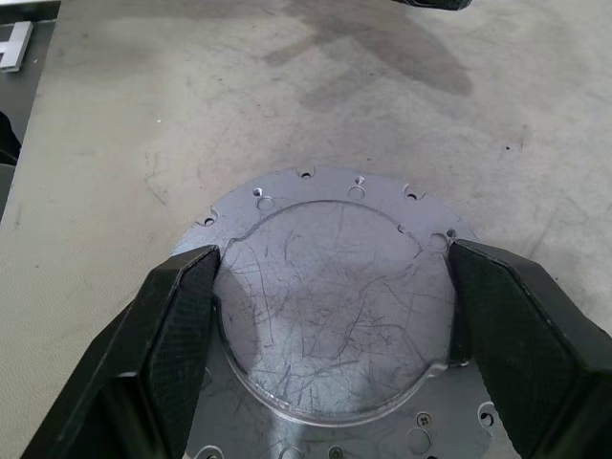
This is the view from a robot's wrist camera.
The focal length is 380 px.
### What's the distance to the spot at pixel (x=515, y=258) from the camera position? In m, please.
0.075

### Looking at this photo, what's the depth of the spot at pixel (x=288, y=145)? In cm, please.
15.2

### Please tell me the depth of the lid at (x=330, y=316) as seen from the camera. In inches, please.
3.7

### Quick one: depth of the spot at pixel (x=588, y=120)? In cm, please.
15.3

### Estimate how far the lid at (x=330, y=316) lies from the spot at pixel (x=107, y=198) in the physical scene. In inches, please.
3.8

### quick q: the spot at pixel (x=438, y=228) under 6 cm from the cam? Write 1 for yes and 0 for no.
0

